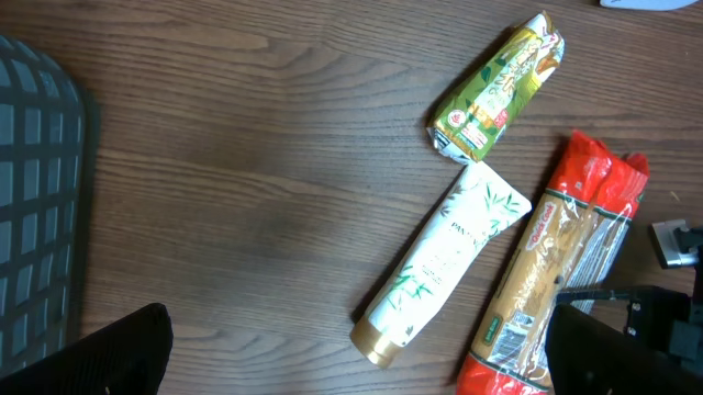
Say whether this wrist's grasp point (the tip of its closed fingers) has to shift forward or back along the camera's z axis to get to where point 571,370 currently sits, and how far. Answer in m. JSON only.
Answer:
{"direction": "back", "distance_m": 0.018}

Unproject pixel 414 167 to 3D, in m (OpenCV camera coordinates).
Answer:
(0.060, -0.031, 0.348)

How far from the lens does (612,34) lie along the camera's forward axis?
34.4cm

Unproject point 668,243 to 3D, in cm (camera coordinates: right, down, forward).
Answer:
(27.2, 3.8, 30.4)

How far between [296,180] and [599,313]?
358 millimetres

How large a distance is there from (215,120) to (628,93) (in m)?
0.405

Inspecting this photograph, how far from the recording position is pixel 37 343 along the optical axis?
0.878 ft

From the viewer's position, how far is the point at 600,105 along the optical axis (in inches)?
13.92

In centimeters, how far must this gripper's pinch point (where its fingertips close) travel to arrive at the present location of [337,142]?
25.9

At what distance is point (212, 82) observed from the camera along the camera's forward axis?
322 mm

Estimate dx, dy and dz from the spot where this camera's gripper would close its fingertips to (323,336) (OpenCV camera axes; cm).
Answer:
(-3.0, 10.8, 27.2)

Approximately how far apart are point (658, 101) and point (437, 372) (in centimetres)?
36.1

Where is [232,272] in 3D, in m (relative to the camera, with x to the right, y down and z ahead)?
(-0.119, 0.073, 0.350)

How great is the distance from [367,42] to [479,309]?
0.293 meters

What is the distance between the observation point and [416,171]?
34.8 centimetres

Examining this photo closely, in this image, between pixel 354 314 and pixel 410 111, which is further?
pixel 354 314

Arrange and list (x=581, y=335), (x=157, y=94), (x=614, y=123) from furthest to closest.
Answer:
(x=614, y=123) > (x=157, y=94) > (x=581, y=335)

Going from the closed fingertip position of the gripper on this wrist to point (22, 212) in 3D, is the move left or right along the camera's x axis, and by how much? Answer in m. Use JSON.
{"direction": "left", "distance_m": 0.209}

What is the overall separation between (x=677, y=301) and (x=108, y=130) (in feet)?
1.657

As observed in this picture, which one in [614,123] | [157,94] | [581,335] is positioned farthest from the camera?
[614,123]

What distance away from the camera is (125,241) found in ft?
1.108

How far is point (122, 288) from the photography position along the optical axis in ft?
1.130

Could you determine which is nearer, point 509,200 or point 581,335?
point 581,335

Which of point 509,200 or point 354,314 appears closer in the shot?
point 509,200

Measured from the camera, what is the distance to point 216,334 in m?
0.358

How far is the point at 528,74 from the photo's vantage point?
30.6 centimetres

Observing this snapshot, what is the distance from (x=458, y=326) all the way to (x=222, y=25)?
0.374m
